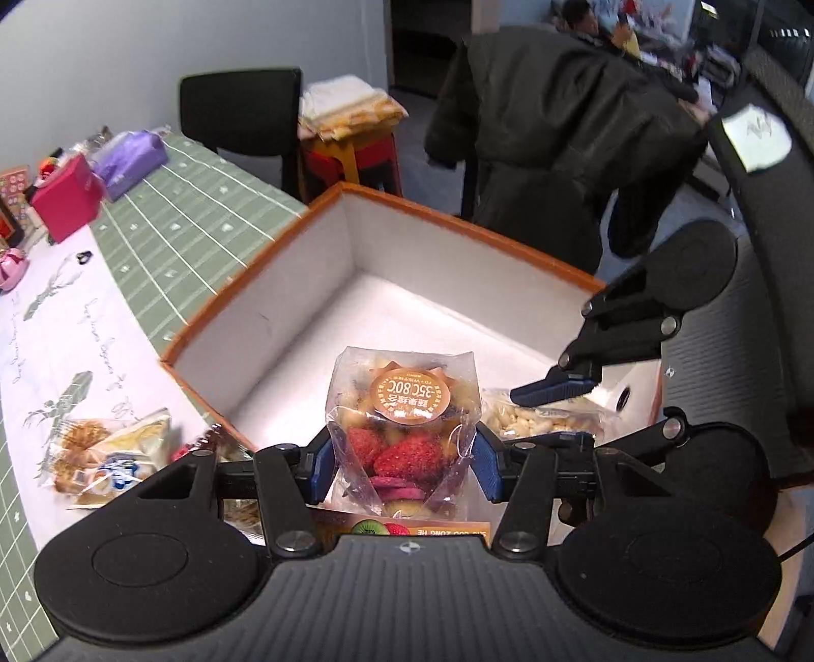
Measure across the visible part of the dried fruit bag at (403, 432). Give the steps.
Physical size ≈ 5.1 cm
Edge pixels: (329, 429), (473, 436)
Size in the image = √((473 − 329)² + (436 − 429)²) = 144 px
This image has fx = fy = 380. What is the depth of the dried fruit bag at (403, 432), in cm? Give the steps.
Distance from the camera = focal length × physical size ÷ size in the image = 380 × 5.1 ÷ 144 = 13.5 cm
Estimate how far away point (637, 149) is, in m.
0.47
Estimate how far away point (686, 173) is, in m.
0.47
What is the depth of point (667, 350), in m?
0.11
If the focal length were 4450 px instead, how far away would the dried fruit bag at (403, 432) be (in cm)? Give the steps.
Distance from the camera = focal length × physical size ÷ size in the image = 4450 × 5.1 ÷ 144 = 157.6 cm
